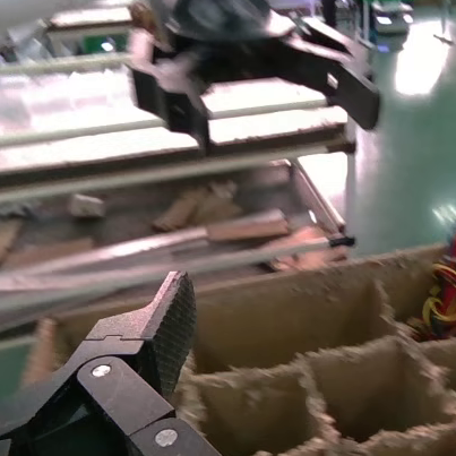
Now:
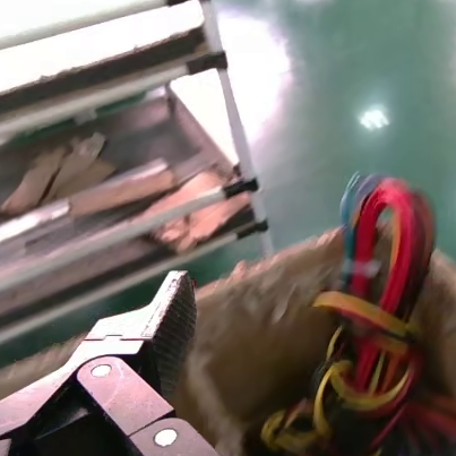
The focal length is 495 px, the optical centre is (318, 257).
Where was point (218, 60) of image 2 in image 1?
[351, 147]
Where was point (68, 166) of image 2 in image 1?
[208, 203]
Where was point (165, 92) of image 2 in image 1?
[289, 161]
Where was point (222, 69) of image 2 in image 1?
[349, 153]
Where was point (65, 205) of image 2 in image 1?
[203, 230]
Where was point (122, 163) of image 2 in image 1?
[248, 207]
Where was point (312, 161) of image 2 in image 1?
[393, 236]
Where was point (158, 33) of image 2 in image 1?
[314, 123]
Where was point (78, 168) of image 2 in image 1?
[216, 205]
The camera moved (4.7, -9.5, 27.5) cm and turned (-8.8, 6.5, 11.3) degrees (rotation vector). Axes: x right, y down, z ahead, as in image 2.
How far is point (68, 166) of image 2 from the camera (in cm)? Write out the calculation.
Same point in image 1: (208, 203)
Lens distortion: small
Corrected for the turn = (208, 203) rotated by (8.8, -6.5, -11.3) degrees = (127, 151)
Parallax in x = 127 − 68 = 59 px
Pixels from centre = 127 − 318 = -191 px
Depth = (focal length × move right − pixels from centre × move ahead) / parallax = (495 × 4.7 − (-191) × 27.5) / 59 = (2326.5 − (-5252.5)) / 59 = 7579 / 59 = 128.5 cm
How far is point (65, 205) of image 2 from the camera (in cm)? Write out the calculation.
Same point in image 1: (203, 230)
Lens distortion: small
Corrected for the turn = (203, 230) rotated by (8.8, -6.5, -11.3) degrees = (129, 181)
Parallax in x = 129 − 65 = 64 px
Pixels from centre = 129 − 318 = -189 px
Depth = (focal length × move right − pixels from centre × move ahead) / parallax = (495 × 4.7 − (-189) × 27.5) / 64 = (2326.5 − (-5197.5)) / 64 = 7524 / 64 = 117.6 cm
